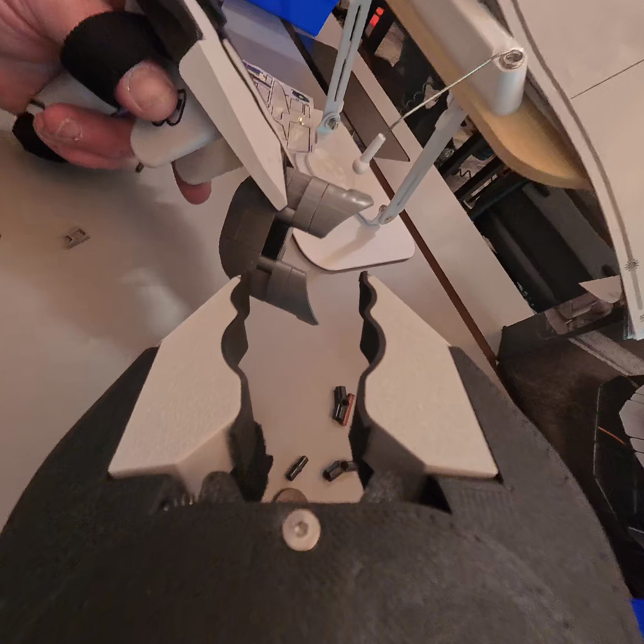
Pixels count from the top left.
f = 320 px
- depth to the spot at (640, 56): 0.157 m
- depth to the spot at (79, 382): 0.157 m
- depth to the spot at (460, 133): 2.078 m
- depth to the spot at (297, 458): 0.203 m
